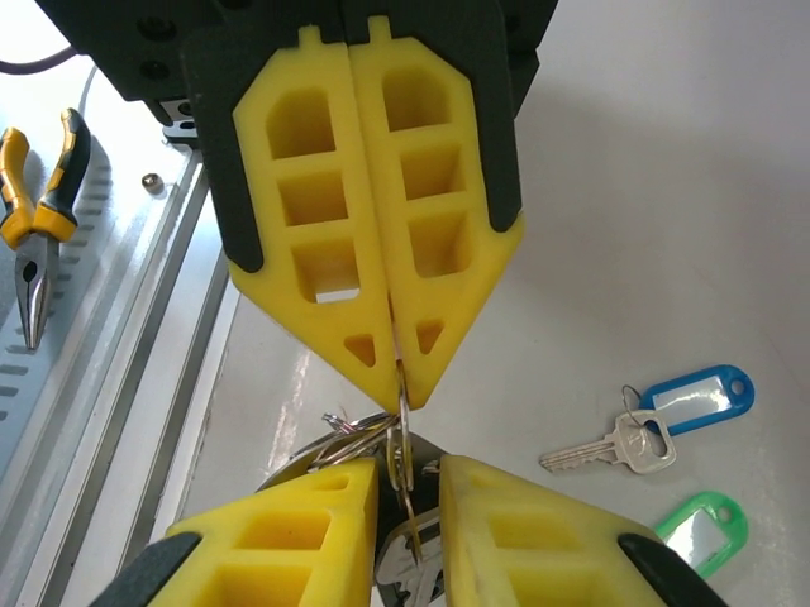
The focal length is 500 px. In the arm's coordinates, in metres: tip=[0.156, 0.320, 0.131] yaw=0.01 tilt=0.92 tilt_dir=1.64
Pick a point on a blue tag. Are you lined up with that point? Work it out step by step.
Blue tag: pixel (706, 397)
Going straight down, the gripper lands at: (410, 482)
Error right in the image ≈ 0.117 m
Error up in the image ≈ 0.046 m
Image right, in the arm's axes = (cos(yaw), sin(yaw)) = (cos(0.01), sin(0.01)) = (1.000, 0.010)
Image up, in the arm's axes = (-sin(yaw), cos(yaw)) = (-0.010, 1.000)
Move = error right * image right + error up * image up = 0.117 * (1.000, 0.010) + 0.046 * (-0.010, 1.000) = (0.117, 0.047) m
New position = tip + move = (0.156, 0.320) + (0.117, 0.047) = (0.273, 0.367) m
Length of the move = sqrt(0.117^2 + 0.047^2) = 0.126 m
Lined up (within 0.02 m)? 0.126 >= 0.02, so no
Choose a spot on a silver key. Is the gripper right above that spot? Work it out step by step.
Silver key: pixel (628, 445)
Going straight down, the gripper lands at: (410, 482)
Error right in the image ≈ 0.082 m
Error up in the image ≈ 0.026 m
Image right, in the arm's axes = (cos(yaw), sin(yaw)) = (cos(0.01), sin(0.01)) = (1.000, 0.010)
Image up, in the arm's axes = (-sin(yaw), cos(yaw)) = (-0.010, 1.000)
Move = error right * image right + error up * image up = 0.082 * (1.000, 0.010) + 0.026 * (-0.010, 1.000) = (0.082, 0.027) m
New position = tip + move = (0.156, 0.320) + (0.082, 0.027) = (0.238, 0.347) m
Length of the move = sqrt(0.082^2 + 0.027^2) = 0.086 m
Lined up (within 0.02 m)? 0.086 >= 0.02, so no
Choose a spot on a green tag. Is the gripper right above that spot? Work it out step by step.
Green tag: pixel (706, 530)
Going straight down, the gripper lands at: (410, 482)
Error right in the image ≈ 0.106 m
Error up in the image ≈ -0.005 m
Image right, in the arm's axes = (cos(yaw), sin(yaw)) = (cos(0.01), sin(0.01)) = (1.000, 0.010)
Image up, in the arm's axes = (-sin(yaw), cos(yaw)) = (-0.010, 1.000)
Move = error right * image right + error up * image up = 0.106 * (1.000, 0.010) + (-0.005) * (-0.010, 1.000) = (0.106, -0.004) m
New position = tip + move = (0.156, 0.320) + (0.106, -0.004) = (0.262, 0.316) m
Length of the move = sqrt(0.106^2 + (-0.004)^2) = 0.106 m
Lined up (within 0.02 m)? 0.106 >= 0.02, so no
